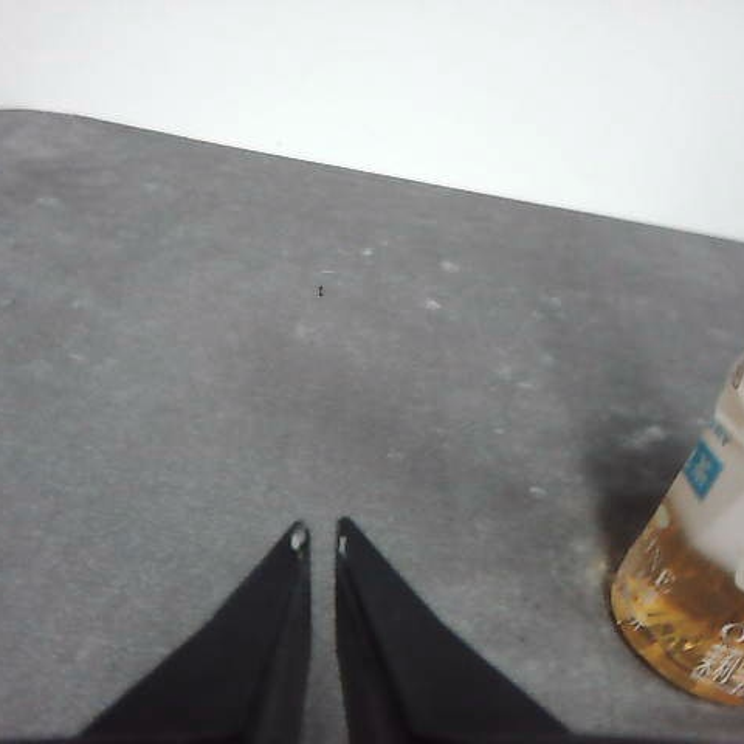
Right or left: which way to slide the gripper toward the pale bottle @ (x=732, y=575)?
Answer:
right
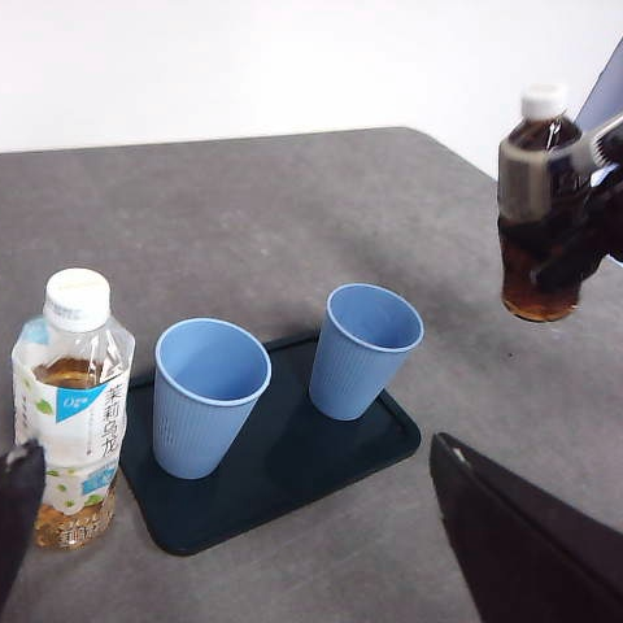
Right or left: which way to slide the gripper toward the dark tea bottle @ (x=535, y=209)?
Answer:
right
